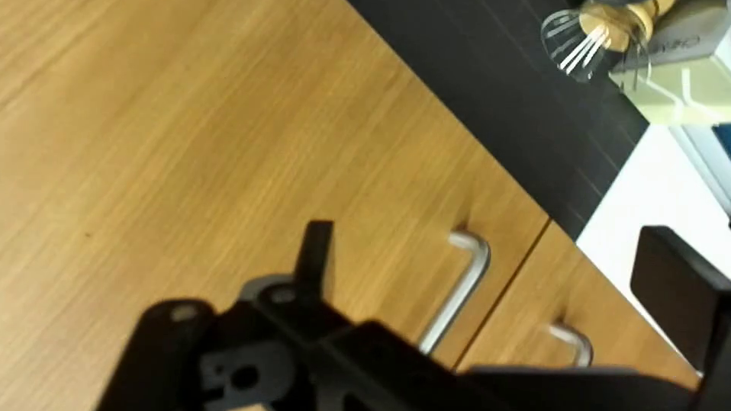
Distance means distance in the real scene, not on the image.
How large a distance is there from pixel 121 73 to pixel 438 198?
167mm

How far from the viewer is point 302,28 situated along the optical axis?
0.859 feet

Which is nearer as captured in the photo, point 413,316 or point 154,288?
point 154,288

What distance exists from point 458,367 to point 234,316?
239 millimetres

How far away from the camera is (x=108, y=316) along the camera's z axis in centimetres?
24.0

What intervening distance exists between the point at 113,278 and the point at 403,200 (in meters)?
0.142

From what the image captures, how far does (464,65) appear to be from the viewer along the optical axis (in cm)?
69.3

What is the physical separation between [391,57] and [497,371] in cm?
21.5

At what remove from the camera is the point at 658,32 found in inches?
29.83

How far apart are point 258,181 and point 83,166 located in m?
0.072

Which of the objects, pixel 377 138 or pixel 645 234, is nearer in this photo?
pixel 645 234

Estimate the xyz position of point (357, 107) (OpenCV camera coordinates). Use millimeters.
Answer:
(-4, -49, 279)

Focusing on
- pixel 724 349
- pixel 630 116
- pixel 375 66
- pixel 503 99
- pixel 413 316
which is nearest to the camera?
pixel 724 349

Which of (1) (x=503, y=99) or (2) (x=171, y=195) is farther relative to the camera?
(1) (x=503, y=99)

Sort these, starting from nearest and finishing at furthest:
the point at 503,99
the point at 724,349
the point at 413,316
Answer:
the point at 724,349 < the point at 413,316 < the point at 503,99

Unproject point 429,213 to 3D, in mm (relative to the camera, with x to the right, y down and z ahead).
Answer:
(35, 4, 307)

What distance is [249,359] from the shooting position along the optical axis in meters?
0.115

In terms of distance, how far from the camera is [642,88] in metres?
0.787

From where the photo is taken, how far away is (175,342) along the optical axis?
101 mm

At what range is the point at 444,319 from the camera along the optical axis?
27.9 cm

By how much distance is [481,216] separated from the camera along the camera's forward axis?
32.4 centimetres

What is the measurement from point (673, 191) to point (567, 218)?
1.831 ft

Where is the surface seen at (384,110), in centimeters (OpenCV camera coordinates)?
(1.0, -4.9, 28.7)
